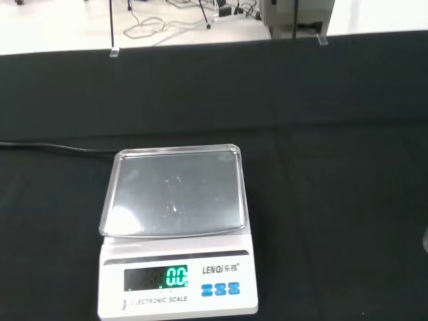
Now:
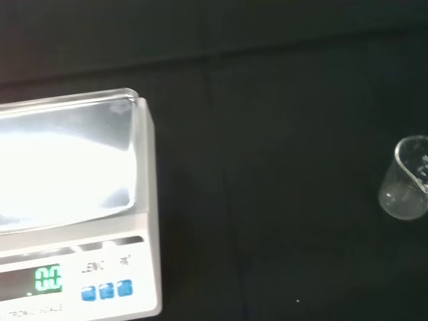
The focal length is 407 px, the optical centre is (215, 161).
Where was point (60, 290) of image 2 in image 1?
[184, 286]
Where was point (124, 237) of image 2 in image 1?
[235, 250]
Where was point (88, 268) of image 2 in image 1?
[208, 270]
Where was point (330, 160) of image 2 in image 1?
[383, 212]
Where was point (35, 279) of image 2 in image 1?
[166, 276]
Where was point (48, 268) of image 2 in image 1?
[176, 268]
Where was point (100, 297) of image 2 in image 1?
[215, 294]
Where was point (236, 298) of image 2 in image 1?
[315, 308]
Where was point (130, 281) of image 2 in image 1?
[238, 283]
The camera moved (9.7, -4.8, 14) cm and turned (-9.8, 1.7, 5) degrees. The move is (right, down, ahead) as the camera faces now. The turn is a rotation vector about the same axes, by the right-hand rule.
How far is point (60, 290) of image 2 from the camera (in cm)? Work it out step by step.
Match in image 1: (184, 286)
Lens distortion: small
Corrected for the turn = (184, 286) rotated by (9.8, -1.7, -5) degrees = (181, 216)
Disparity in x = 181 - 60 = 121 px
Pixels from centre = 181 - 215 = -34 px
Depth = (focal length * move right - pixels from centre * move ahead) / disparity = (407 * 9.7 - (-34) * 14) / 121 = (3947.9 - (-476)) / 121 = 4423.9 / 121 = 36.6 cm
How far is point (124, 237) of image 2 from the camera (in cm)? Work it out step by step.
Match in image 1: (235, 250)
Lens distortion: small
Corrected for the turn = (235, 250) rotated by (9.8, -1.7, -5) degrees = (227, 178)
Disparity in x = 227 - 124 = 103 px
Pixels from centre = 227 - 215 = 12 px
Depth = (focal length * move right - pixels from centre * move ahead) / disparity = (407 * 9.7 - 12 * 14) / 103 = (3947.9 - 168) / 103 = 3779.9 / 103 = 36.7 cm
